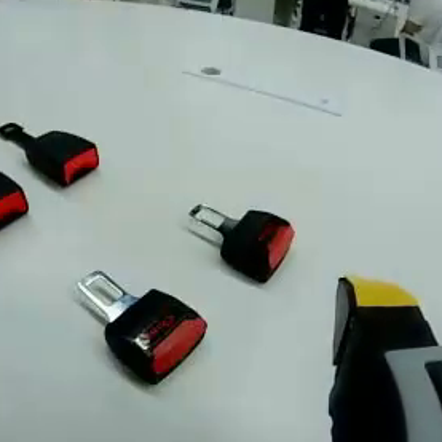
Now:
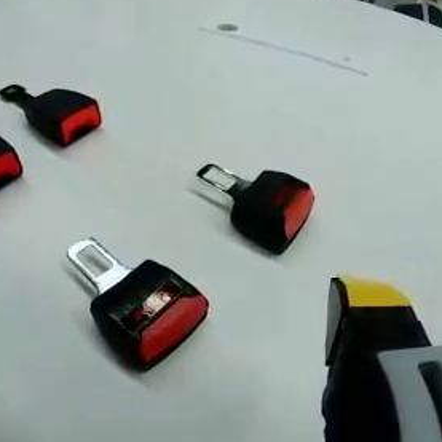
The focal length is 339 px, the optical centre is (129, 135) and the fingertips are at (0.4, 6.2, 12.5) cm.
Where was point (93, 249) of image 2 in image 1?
[101, 282]
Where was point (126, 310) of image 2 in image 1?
[139, 331]
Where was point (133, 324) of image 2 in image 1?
[145, 343]
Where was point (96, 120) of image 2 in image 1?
[94, 162]
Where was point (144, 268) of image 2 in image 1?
[149, 297]
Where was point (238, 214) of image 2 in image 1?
[227, 249]
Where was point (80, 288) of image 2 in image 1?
[92, 316]
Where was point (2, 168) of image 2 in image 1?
[10, 206]
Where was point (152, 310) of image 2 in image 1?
[161, 330]
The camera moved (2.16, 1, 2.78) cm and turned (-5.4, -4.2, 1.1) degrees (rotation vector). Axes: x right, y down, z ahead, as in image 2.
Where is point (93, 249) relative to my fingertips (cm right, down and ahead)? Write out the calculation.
Match in image 1: (101, 282)
Lens distortion: large, but it has little effect on this depth
Corrected for the turn = (101, 282) rotated by (5.4, 4.2, -1.1) degrees = (129, 245)
Disparity in x = 129 - 93 = 36 px
Pixels from centre = 129 - 129 = 0 px
Depth = (focal length * move right - pixels from centre * move ahead) / disparity = (339 * 2.16 - 0 * 2.78) / 36 = (732.24 - 0) / 36 = 732.24 / 36 = 20.3 cm
Right of the camera: about -2.3 cm
Down from the camera: about 7.1 cm
Offset = (right, down, depth) - fingertips = (-2.3, 7.1, 20.3) - (0.4, 6.2, 12.5) = (-2.7, 0.9, 7.8) cm
Between the fingers? no
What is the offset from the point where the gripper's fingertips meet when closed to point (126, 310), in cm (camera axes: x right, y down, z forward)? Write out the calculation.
Match in image 1: (139, 331)
Lens distortion: large, but it has little effect on this depth
Corrected for the turn = (139, 331) rotated by (5.4, 4.2, -1.1) degrees = (166, 291)
Disparity in x = 166 - 126 = 40 px
Pixels from centre = 166 - 129 = 37 px
Depth = (focal length * move right - pixels from centre * move ahead) / disparity = (339 * 2.16 - 37 * 2.78) / 40 = (732.24 - 102.86) / 40 = 629.38 / 40 = 15.7 cm
Right of the camera: about -0.1 cm
Down from the camera: about 8.9 cm
Offset = (right, down, depth) - fingertips = (-0.1, 8.9, 15.7) - (0.4, 6.2, 12.5) = (-0.5, 2.7, 3.2) cm
Between the fingers? no
